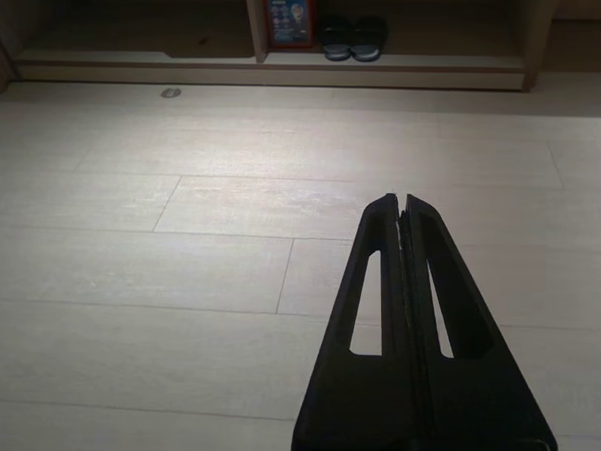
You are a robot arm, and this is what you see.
How long would a straight line from the spot at (575, 380) to the spot at (119, 161) be? [inches] Round it. Answer in a sentence.
The straight-line distance between the spot at (575, 380) and the spot at (119, 161) is 45 inches.
Farther one, the spot at (569, 359) or the spot at (498, 183)? Answer in a sentence.
Comparing how far the spot at (569, 359) and the spot at (498, 183) are from the camera, the farther is the spot at (498, 183).
What distance is the spot at (388, 105) from the camera at? [inches] Round it. Answer in a sentence.
The spot at (388, 105) is at a depth of 55 inches.
Tell me how far it is between the spot at (388, 105) and the spot at (85, 253). [inches] Round it. Answer in a sentence.
In the real scene, the spot at (388, 105) and the spot at (85, 253) are separated by 35 inches, point to point.
Compute the norm of the vector from the spot at (569, 359) to the spot at (197, 160). [inches] Round it. Answer in a sentence.
As the crow flies, the spot at (569, 359) to the spot at (197, 160) is 38 inches.
Along the viewing direction, how far away is the spot at (197, 160)? [inches] Round it. Answer in a sentence.
From the lens, the spot at (197, 160) is about 50 inches away.
State how much farther from the camera the spot at (119, 161) is than the spot at (85, 253). [inches] Round it. Answer in a sentence.
The spot at (119, 161) is more remote from the camera than the spot at (85, 253) by 9 inches.
Let me know the depth of the spot at (575, 380). [inches] Round it. Answer in a sentence.
Relative to the camera, the spot at (575, 380) sits at a depth of 29 inches.
